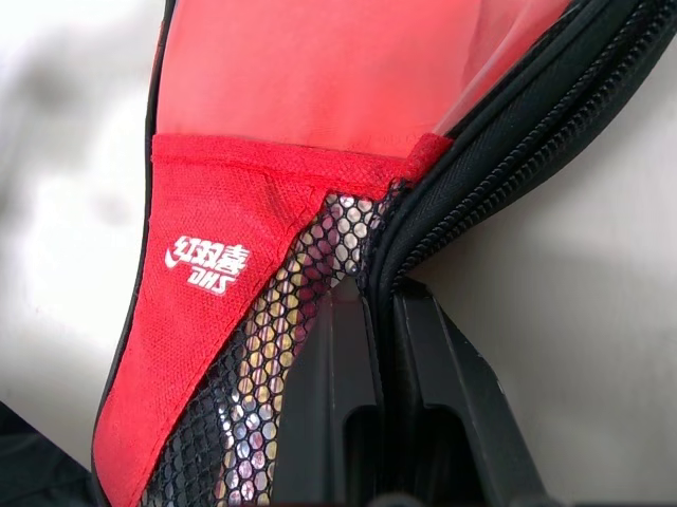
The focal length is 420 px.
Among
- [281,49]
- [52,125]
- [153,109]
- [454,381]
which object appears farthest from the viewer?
[52,125]

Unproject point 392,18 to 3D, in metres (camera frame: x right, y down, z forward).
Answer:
(0.016, -0.064, 0.111)

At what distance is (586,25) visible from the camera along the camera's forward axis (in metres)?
0.070

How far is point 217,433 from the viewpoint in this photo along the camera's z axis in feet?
0.325

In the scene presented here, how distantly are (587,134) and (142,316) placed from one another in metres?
0.128

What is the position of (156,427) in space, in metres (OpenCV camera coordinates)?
(-0.049, 0.048, 0.113)

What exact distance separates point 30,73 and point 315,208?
30.0 cm

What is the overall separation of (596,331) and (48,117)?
0.317 meters

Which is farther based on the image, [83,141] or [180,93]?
[83,141]

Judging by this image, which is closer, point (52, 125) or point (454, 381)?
point (454, 381)

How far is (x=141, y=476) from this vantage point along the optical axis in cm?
11.3

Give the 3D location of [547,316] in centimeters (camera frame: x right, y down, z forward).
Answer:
(4.9, 1.4, 9.5)

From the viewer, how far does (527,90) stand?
0.237 ft

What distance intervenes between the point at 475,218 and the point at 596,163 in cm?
3.8

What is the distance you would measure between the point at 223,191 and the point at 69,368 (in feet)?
0.508

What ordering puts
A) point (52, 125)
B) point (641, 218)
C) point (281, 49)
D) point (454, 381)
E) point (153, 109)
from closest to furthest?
1. point (454, 381)
2. point (641, 218)
3. point (281, 49)
4. point (153, 109)
5. point (52, 125)

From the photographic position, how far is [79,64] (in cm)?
25.5

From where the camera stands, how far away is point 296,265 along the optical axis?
0.332ft

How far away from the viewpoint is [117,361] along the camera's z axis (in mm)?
155

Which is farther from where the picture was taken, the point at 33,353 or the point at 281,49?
the point at 33,353

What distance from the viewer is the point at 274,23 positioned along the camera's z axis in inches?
5.39

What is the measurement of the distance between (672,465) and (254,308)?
3.70 inches

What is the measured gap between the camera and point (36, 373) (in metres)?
0.221
